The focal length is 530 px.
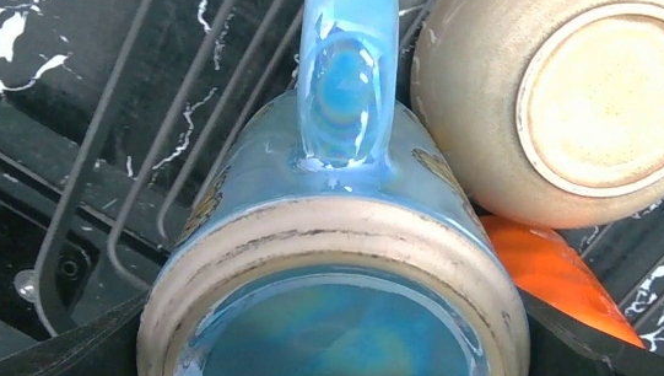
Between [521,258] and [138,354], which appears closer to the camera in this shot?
[138,354]

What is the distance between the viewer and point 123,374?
0.10m

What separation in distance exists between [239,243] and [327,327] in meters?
0.02

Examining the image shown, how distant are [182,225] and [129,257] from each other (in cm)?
3.8

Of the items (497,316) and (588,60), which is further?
(588,60)

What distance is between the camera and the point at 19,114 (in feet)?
0.90

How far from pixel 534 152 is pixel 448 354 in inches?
3.59

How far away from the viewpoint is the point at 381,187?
97 millimetres

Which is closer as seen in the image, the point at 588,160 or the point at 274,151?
the point at 274,151

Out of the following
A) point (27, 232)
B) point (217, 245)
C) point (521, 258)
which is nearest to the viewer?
point (217, 245)

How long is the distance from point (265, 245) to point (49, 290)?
0.26m

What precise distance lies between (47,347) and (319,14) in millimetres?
79

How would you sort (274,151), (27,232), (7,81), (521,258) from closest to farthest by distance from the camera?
(274,151), (521,258), (7,81), (27,232)

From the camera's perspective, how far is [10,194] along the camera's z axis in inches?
11.24

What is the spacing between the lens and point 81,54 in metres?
0.26

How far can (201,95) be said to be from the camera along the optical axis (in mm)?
261

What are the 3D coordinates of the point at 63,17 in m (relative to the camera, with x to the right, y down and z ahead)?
(-0.126, -0.079, 0.257)

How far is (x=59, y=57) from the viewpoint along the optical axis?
263 mm

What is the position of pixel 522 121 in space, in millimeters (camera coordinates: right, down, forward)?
(58, -20, 163)

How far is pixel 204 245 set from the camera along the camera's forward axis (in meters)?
0.09

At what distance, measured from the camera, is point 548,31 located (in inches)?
6.19

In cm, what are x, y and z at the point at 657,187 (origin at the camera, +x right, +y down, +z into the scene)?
(10.4, 0.0, 16.8)

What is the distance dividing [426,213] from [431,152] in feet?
0.16
